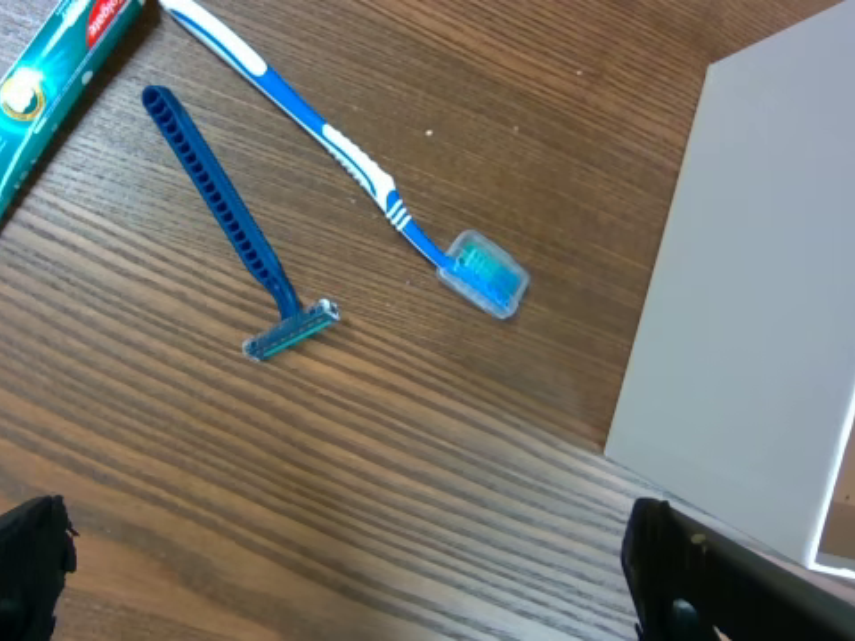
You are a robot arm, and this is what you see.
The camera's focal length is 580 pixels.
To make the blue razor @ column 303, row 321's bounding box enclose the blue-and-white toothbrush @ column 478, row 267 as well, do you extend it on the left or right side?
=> Right
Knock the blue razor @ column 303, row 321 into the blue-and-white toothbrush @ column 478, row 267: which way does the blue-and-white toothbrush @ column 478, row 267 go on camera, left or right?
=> Right
